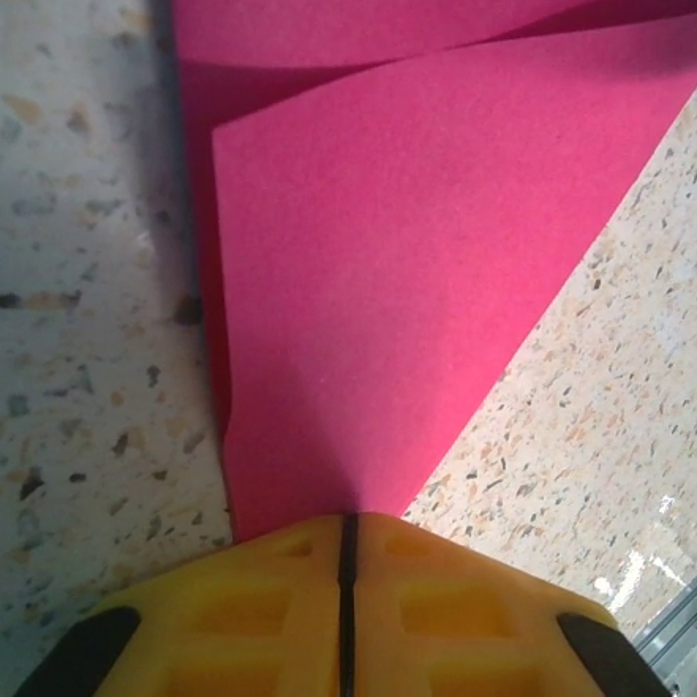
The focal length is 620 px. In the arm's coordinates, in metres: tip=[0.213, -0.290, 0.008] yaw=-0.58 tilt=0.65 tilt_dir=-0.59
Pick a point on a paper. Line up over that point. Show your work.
Paper: pixel (399, 210)
Where the gripper would land: (342, 538)
Gap right in the image ~ 0.008 m
Gap up in the image ~ 0.050 m
Image right, in the arm's axes = (cos(yaw), sin(yaw)) = (cos(-0.58), sin(-0.58)) = (0.836, -0.548)
Image up, in the arm's axes = (-sin(yaw), cos(yaw)) = (0.548, 0.836)
Move = gap right * image right + gap up * image up = 0.008 * (0.836, -0.548) + 0.050 * (0.548, 0.836) = (0.034, 0.037) m
Goal = tip + move = (0.213, -0.290) + (0.034, 0.037) = (0.247, -0.253) m
Length of the move = sqrt(0.034**2 + 0.037**2) = 0.050 m
Lined up to begin with (within 0.02 m)? 0.050 >= 0.02, so no
